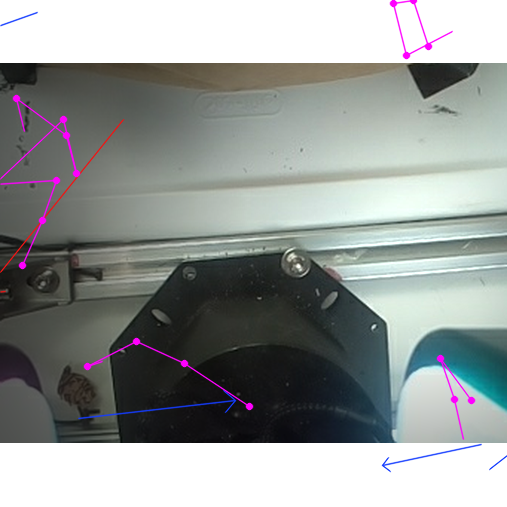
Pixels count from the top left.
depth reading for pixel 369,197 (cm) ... 29.3
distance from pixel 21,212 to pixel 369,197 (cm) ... 20.8
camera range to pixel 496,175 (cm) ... 29.5
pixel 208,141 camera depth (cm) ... 28.6
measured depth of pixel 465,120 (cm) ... 29.2
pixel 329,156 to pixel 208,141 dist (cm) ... 7.2
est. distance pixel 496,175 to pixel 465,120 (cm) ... 3.7
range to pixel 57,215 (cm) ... 28.5
